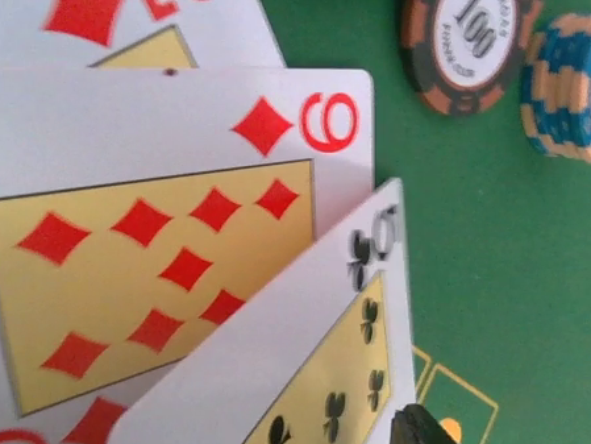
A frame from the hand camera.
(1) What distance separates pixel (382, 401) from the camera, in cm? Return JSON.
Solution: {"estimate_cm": 10.7}
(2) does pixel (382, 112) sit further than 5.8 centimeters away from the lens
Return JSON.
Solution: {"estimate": true}
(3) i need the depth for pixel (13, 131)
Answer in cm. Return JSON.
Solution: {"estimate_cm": 6.9}
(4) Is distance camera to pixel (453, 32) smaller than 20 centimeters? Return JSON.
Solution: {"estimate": true}
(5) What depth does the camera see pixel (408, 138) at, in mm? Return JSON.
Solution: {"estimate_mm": 117}
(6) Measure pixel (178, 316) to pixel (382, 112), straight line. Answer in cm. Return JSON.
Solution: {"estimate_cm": 6.0}
